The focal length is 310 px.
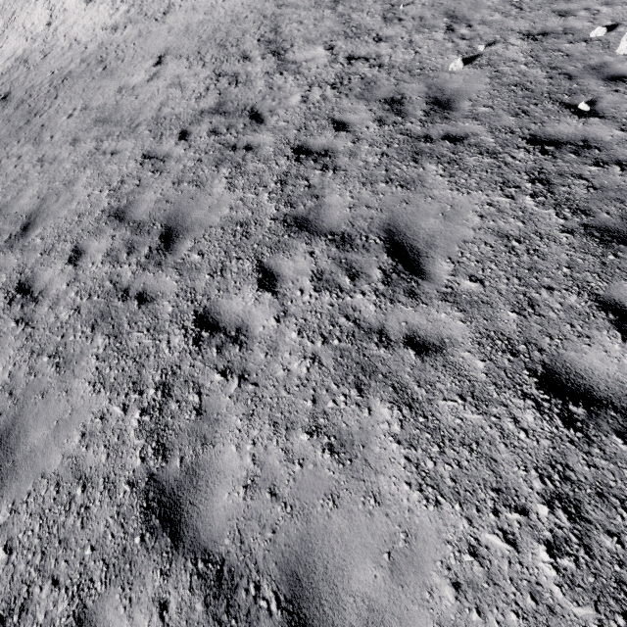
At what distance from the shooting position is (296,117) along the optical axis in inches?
283

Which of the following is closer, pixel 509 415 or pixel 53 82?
pixel 509 415

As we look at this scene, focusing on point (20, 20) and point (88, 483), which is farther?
point (20, 20)

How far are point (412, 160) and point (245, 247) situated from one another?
3.22 metres

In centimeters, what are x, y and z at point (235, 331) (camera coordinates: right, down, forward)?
(-103, 24, 414)

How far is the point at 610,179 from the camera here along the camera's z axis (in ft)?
13.8

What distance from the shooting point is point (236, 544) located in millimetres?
2805

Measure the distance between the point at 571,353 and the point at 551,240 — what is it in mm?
1559

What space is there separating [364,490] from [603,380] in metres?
2.43

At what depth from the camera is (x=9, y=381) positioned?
4504 mm

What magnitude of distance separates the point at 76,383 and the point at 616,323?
638 cm

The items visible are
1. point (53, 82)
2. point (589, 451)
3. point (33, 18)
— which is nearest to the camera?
point (589, 451)

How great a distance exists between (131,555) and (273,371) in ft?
7.03

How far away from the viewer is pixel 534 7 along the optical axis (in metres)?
7.47

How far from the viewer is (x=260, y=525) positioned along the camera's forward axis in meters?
2.85

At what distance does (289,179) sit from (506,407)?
5000 mm

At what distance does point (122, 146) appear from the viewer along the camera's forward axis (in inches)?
329

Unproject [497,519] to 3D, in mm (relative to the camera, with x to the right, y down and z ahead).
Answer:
(1475, 1656, 2518)

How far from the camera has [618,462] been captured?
2.55m

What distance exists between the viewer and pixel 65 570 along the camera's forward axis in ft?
9.77

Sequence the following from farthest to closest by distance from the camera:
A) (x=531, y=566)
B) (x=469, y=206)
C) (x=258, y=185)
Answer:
(x=258, y=185), (x=469, y=206), (x=531, y=566)

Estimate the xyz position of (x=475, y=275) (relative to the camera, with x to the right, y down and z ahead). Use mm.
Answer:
(1979, -460, 3826)
